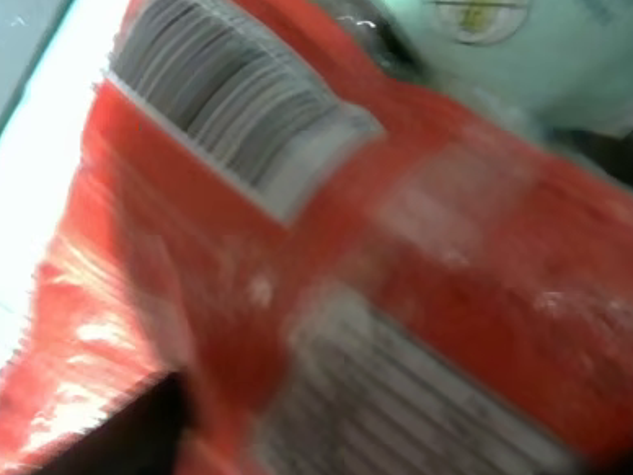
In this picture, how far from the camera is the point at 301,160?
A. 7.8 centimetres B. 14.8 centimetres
A.

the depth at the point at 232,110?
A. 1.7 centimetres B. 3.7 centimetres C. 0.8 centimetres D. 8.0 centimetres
D.

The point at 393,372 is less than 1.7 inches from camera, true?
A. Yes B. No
B.

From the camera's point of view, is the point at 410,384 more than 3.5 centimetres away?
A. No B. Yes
B.

